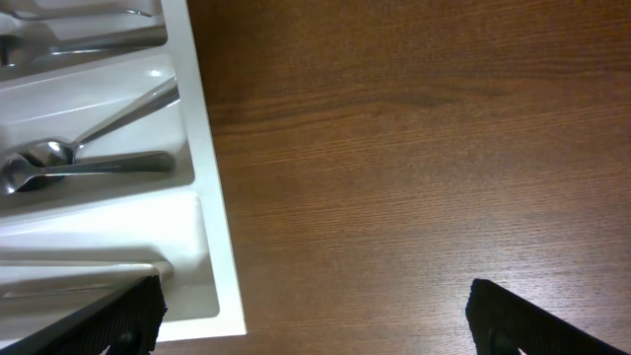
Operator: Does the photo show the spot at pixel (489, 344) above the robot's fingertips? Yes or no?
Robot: No
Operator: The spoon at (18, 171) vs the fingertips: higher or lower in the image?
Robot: Higher
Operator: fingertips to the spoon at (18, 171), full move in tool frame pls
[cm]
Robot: Left: 27.5cm, down: 4.6cm, forward: 19.6cm
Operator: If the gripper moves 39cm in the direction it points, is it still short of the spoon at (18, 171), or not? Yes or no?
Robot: No
